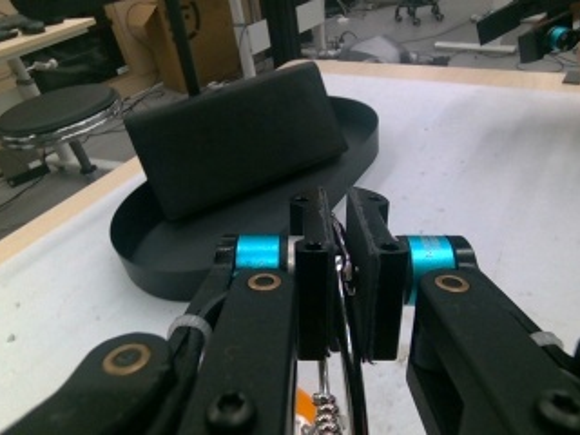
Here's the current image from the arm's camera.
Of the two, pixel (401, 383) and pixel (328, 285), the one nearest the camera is pixel (328, 285).
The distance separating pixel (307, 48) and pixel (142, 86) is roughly 118 cm.
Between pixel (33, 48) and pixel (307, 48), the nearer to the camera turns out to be pixel (33, 48).
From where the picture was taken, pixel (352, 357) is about 9 cm away.
